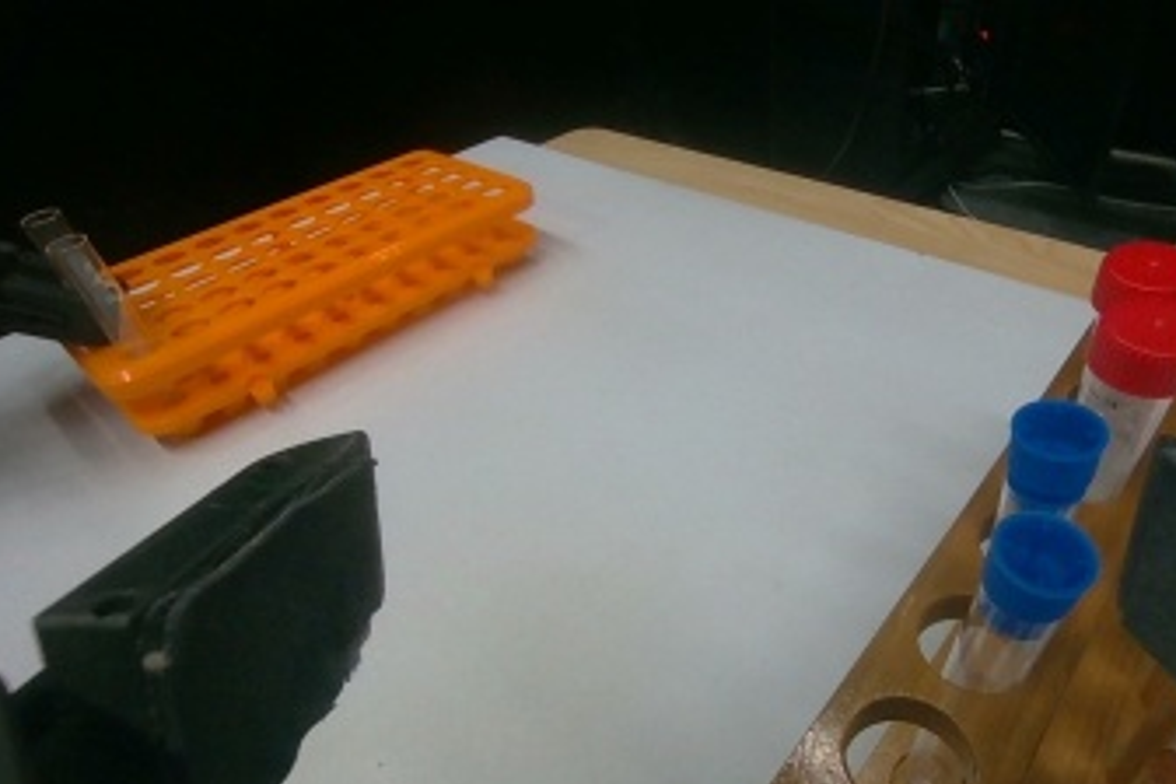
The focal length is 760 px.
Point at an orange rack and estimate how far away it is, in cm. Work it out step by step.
Pixel: (257, 299)
Edges: (89, 375), (530, 203)
Apparent span = sqrt((530 - 89)^2 + (375 - 203)^2) = 473 px
Real span: about 23.4 cm
Depth = focal length * real span / apparent span = 760 * 23.4 / 473 = 37.6 cm
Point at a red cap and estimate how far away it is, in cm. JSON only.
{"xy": [1153, 341], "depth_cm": 14.8}
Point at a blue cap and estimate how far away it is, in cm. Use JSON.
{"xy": [1062, 432], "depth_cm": 14.1}
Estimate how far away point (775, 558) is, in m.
0.280
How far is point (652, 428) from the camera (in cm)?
34.3
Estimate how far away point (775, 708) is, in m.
0.235
